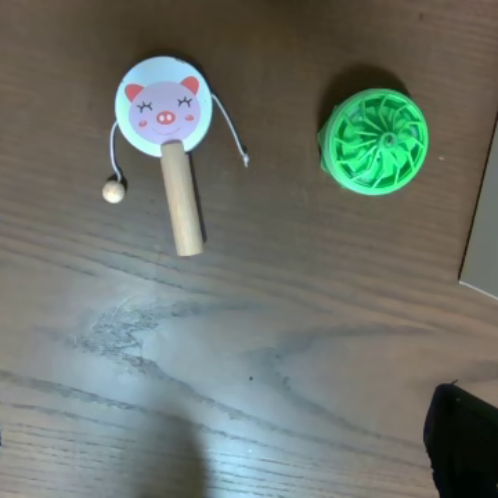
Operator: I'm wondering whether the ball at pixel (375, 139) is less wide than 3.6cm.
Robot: no
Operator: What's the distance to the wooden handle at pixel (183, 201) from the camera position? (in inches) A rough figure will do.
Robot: 9in
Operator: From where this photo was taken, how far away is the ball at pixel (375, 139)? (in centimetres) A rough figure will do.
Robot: 22cm
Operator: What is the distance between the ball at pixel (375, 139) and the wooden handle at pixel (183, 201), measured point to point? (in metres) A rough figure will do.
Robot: 0.10m
